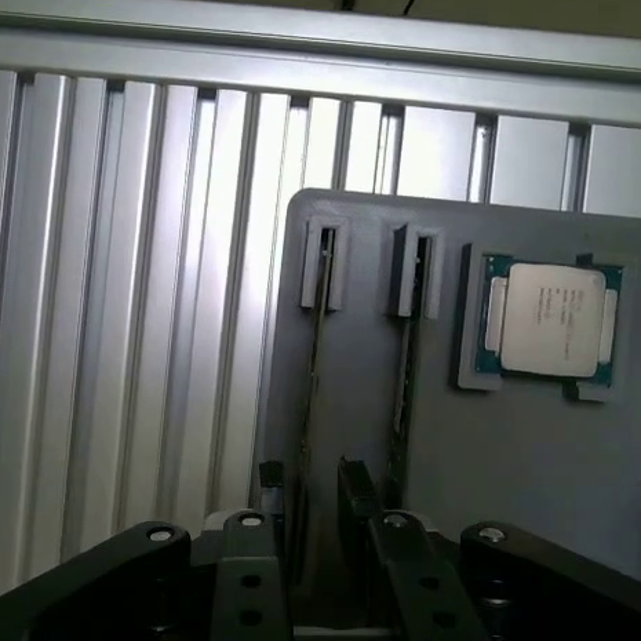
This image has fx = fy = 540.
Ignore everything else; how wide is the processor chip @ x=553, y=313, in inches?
roughly 1.5in
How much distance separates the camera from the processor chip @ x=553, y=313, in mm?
roughly 207mm
